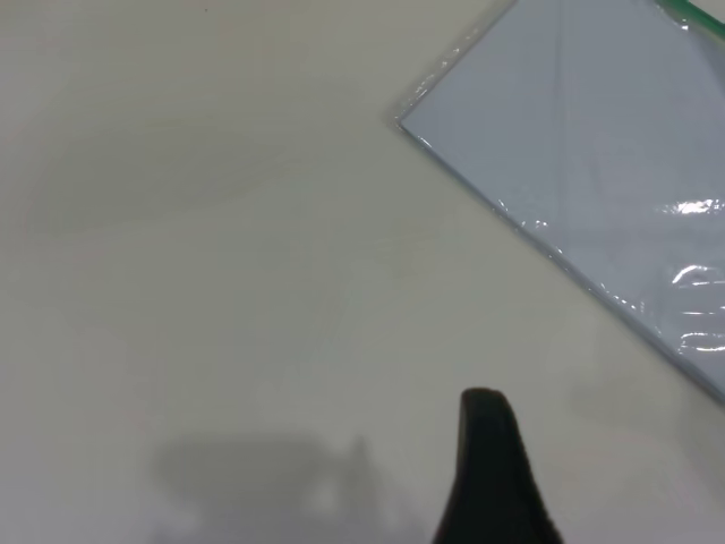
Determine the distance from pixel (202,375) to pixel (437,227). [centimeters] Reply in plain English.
About 18.4 centimeters.
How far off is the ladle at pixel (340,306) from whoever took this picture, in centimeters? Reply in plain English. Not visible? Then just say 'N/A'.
N/A
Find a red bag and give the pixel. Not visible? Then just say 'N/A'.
N/A
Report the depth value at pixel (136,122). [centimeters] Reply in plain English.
About 46.8 centimeters.
